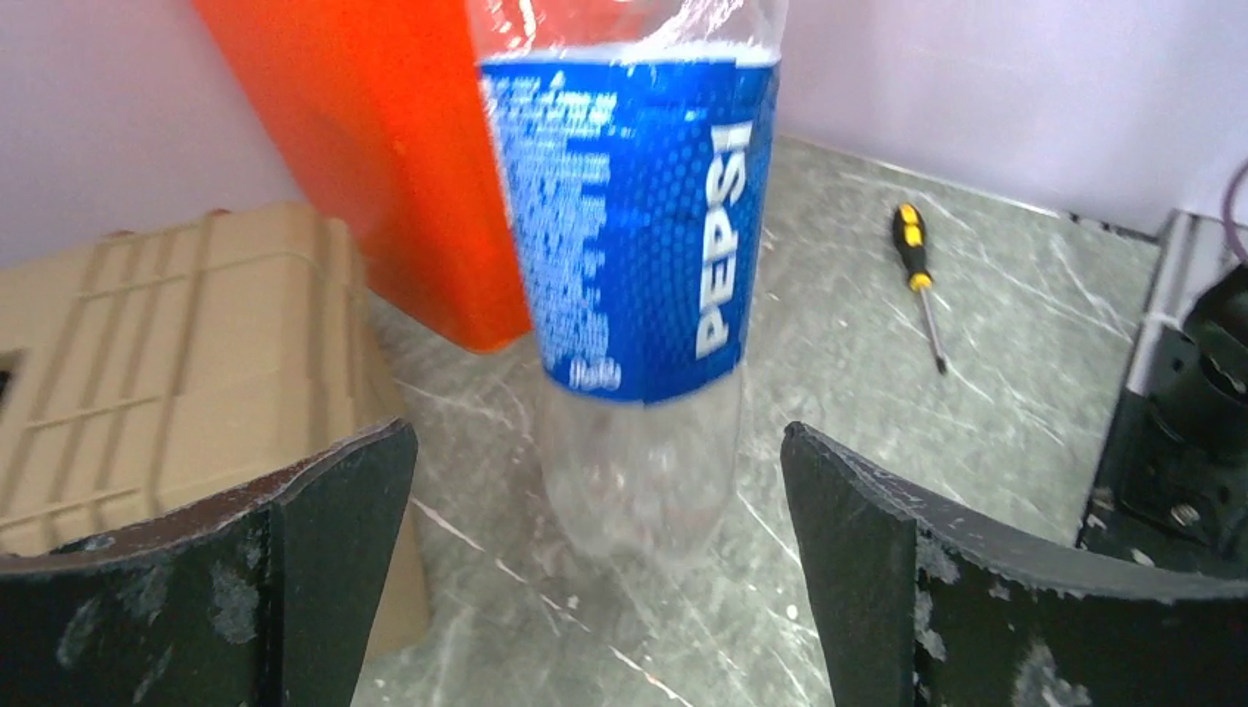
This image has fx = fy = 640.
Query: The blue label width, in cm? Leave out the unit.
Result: 5.4
